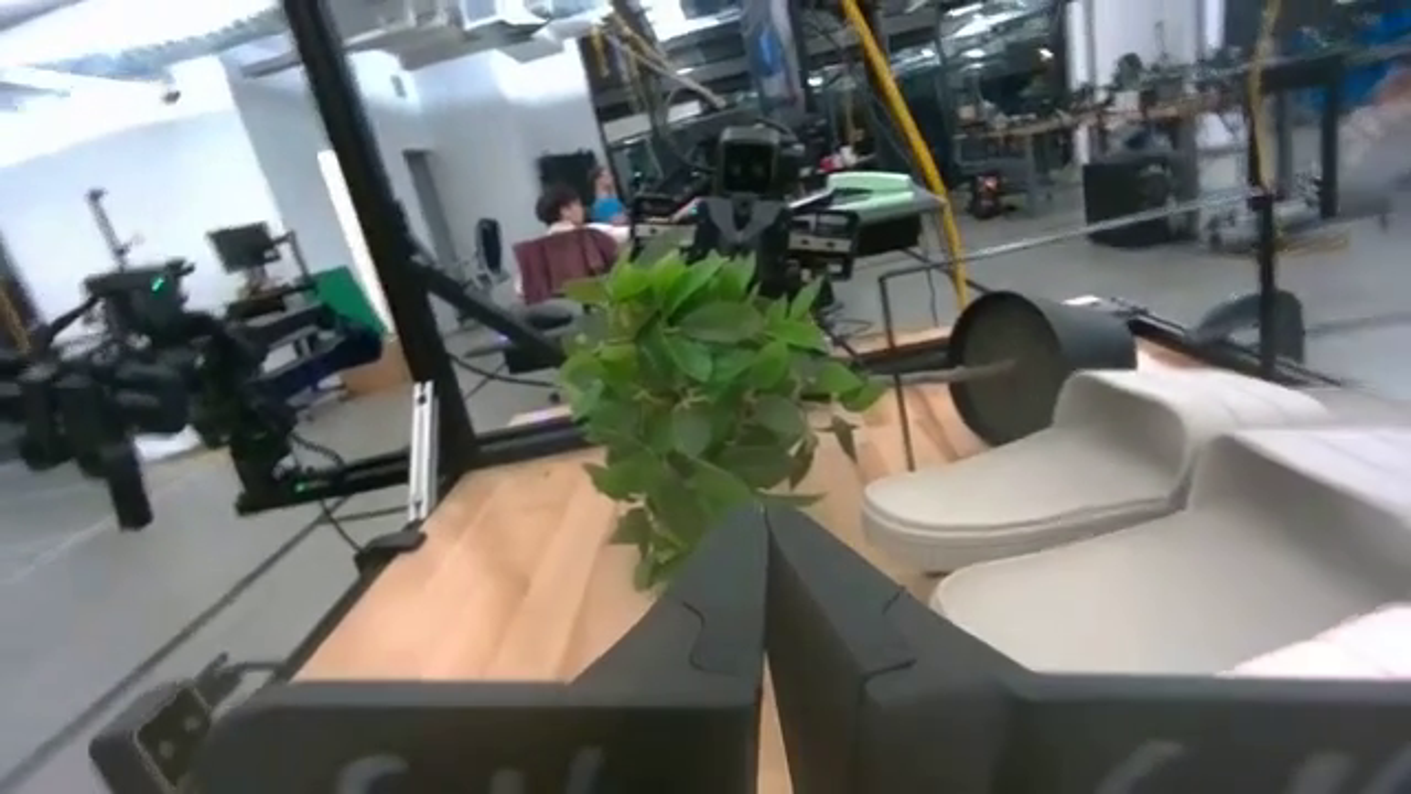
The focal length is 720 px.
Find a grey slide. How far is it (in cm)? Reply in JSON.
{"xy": [1090, 477], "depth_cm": 34.8}
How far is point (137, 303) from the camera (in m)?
0.672
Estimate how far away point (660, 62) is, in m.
4.778
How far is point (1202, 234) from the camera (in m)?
3.875
